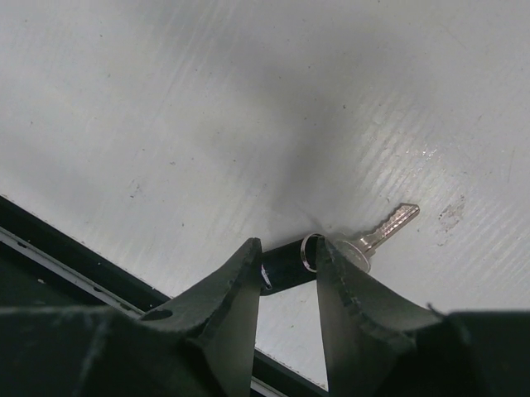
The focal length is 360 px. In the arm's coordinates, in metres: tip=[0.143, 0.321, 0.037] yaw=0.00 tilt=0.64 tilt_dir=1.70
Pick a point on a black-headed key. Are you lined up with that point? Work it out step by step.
Black-headed key: at (281, 266)
Spot straight below the gripper: (293, 228)
Gap right in the picture ≈ -0.005 m
Gap up in the picture ≈ -0.017 m
Picture right, in the arm's axes = (cos(yaw), sin(yaw)) = (cos(0.00), sin(0.00)) = (1.000, 0.000)
Picture up, in the arm's axes = (-sin(yaw), cos(yaw)) = (0.000, 1.000)
Move = gap right × picture right + gap up × picture up = -0.005 × (1.000, 0.000) + (-0.017) × (0.000, 1.000) = (-0.005, -0.017) m
Goal = tip + move = (0.143, 0.321) + (-0.005, -0.017) = (0.138, 0.304) m
Distance to move = √((-0.005)² + (-0.017)²) = 0.018 m
Lined up (within 0.02 m)? 0.018 < 0.02, so yes
